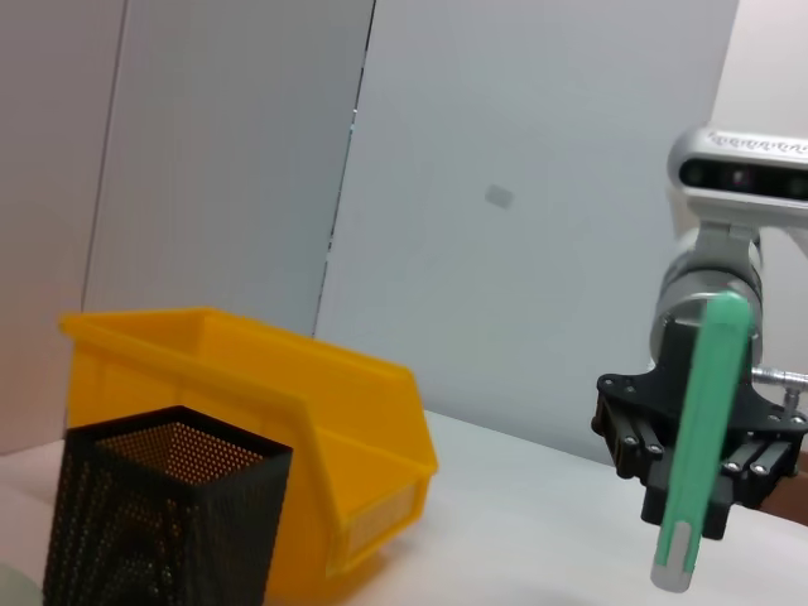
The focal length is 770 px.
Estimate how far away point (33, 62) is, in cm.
50.9
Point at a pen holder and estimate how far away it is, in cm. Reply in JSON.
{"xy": [166, 518], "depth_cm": 30.8}
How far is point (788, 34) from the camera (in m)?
2.518
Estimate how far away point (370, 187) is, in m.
0.952
